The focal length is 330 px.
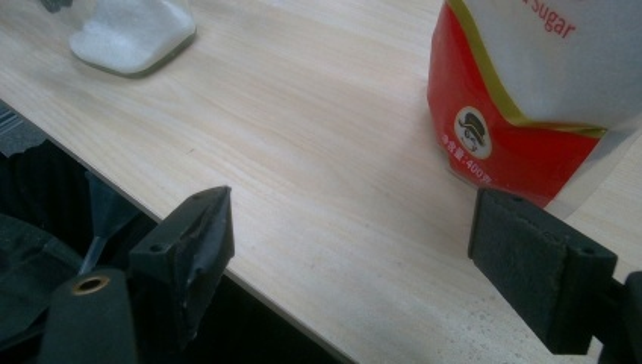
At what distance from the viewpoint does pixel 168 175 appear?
7.01 inches

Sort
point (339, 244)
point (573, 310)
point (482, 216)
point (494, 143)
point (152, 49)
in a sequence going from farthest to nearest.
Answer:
point (152, 49) > point (339, 244) > point (494, 143) > point (482, 216) > point (573, 310)

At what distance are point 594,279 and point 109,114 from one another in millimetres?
245

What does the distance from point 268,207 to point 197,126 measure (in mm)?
75

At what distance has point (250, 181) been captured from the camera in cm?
17.4

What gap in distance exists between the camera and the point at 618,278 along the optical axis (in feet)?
0.447

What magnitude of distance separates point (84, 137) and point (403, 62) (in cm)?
21.0

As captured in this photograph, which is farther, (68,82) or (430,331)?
(68,82)

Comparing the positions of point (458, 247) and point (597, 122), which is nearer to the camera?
point (597, 122)

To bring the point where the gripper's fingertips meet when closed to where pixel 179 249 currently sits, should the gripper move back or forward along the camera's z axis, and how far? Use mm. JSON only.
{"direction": "back", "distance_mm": 48}

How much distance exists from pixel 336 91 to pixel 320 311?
0.446 ft

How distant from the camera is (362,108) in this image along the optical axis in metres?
0.202

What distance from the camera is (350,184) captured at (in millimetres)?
170

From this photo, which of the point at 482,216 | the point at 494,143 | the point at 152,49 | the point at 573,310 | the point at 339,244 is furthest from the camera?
the point at 152,49

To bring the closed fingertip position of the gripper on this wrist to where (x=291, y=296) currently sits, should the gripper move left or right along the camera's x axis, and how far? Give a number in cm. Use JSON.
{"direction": "left", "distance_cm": 2.1}

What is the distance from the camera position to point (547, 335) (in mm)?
70

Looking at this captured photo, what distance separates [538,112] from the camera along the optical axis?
4.24 inches

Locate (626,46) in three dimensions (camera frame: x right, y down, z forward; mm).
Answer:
(77, -34, 83)

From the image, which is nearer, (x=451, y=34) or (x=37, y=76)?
(x=451, y=34)

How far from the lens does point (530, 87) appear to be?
107mm

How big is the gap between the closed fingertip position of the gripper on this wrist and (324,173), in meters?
0.064

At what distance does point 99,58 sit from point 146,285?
223 millimetres

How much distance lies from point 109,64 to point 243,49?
8.9 centimetres

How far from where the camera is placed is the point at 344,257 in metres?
0.148

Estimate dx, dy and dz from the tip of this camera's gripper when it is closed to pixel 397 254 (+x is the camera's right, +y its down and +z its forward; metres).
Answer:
(0.026, 0.026, 0.035)

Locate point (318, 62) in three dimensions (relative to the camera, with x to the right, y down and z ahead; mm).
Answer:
(-1, -83, 230)

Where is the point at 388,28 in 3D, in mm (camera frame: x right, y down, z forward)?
(52, -118, 252)
